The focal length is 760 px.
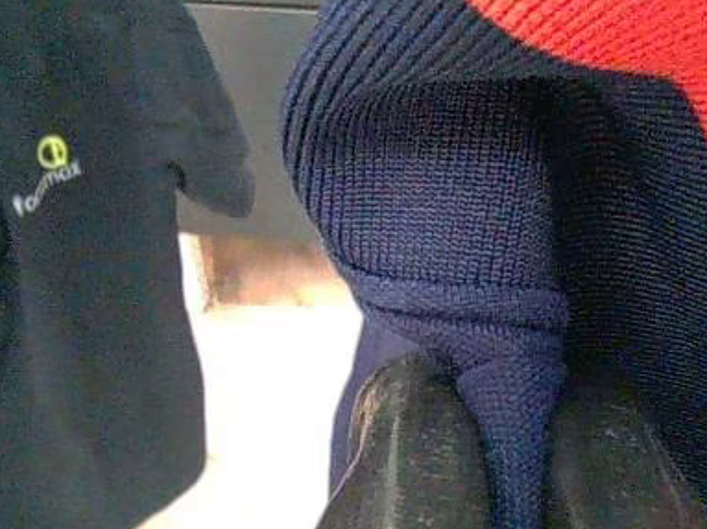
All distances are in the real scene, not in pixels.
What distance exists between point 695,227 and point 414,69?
1.24 inches

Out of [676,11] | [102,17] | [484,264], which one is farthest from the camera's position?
[102,17]

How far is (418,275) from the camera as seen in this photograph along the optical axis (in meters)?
0.08

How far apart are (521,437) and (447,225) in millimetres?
23

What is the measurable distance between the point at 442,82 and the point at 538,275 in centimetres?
2.2

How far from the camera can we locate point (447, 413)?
70 millimetres

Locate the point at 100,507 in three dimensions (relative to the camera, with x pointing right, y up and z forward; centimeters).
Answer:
(-24.1, -23.4, 72.9)

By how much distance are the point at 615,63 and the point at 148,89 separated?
55.8 cm

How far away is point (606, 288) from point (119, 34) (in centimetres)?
52.7

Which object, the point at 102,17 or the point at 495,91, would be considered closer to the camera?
the point at 495,91

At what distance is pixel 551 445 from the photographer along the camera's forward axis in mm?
67

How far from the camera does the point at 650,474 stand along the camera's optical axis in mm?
60

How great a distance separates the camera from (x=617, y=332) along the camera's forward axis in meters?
0.09

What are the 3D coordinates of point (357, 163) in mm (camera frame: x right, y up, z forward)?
(1, 10, 78)

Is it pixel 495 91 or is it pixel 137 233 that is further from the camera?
pixel 137 233

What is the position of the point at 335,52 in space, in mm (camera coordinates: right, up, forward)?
(-1, 19, 70)

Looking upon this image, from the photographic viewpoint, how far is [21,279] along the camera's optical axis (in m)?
0.56

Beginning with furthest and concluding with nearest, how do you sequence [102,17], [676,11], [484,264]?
[102,17]
[484,264]
[676,11]

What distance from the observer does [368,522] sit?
0.193 feet

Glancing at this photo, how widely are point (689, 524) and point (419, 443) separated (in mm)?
24

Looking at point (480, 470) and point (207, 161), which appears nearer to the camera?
point (480, 470)

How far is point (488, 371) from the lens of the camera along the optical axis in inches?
2.90

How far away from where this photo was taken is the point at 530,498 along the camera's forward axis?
6.5 centimetres
